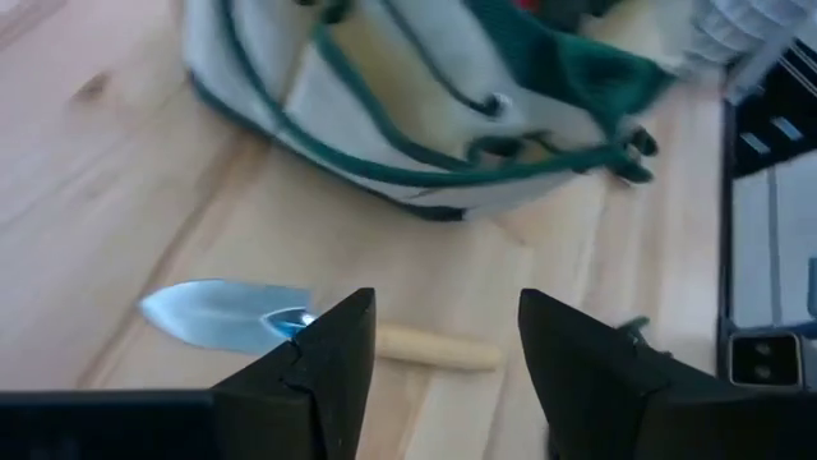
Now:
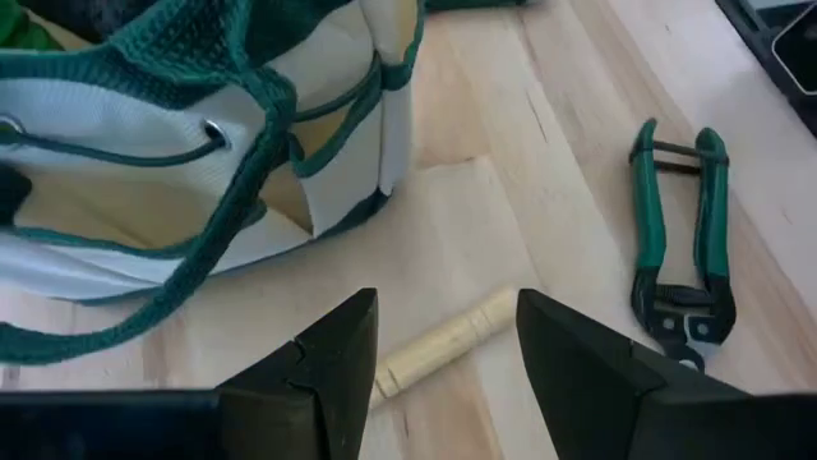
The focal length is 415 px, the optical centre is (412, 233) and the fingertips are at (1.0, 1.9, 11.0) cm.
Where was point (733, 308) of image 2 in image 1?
out of view
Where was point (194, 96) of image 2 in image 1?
[536, 87]
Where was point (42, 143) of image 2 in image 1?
[391, 10]
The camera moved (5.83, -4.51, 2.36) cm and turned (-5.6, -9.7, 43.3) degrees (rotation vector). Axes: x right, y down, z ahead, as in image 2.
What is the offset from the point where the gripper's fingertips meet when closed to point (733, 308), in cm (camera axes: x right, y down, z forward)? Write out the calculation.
In image 1: out of view, so can't triangulate
Depth by eye ≈ 20.0 cm
Right of the camera ≈ 15.7 cm
Down from the camera ≈ 3.7 cm
Offset = (right, down, depth) − fingertips = (15.7, 3.7, 20.0) − (1.0, 1.9, 11.0) = (14.7, 1.8, 9.0) cm
Between the fingers? no
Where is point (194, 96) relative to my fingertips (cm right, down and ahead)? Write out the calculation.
In image 1: (536, 87)
Lens distortion: small
Corrected for the turn = (536, 87) rotated by (5.6, 9.7, -43.3) degrees = (452, -41)
Shift in x = 452 − 194 = 258 px
Pixels from centre = 452 − 412 = 40 px
Depth = (focal length × move right − pixels from centre × move ahead) / shift = (415 × 5.83 − 40 × 2.36) / 258 = (2419.45 − 94.4) / 258 = 2325.05 / 258 = 9.0 cm
Right of the camera = (x − centre x) × depth / focal length = (194 − 412) × 9.0 / 415 = -4.7 cm
Down from the camera = (y − centre y) × depth / focal length = (96 − 233) × 9.0 / 415 = -3.0 cm
Offset = (right, down, depth) − fingertips = (-4.7, -3.0, 9.0) − (1.0, 1.9, 11.0) = (-5.7, -4.9, -2.0) cm
Between the fingers? no
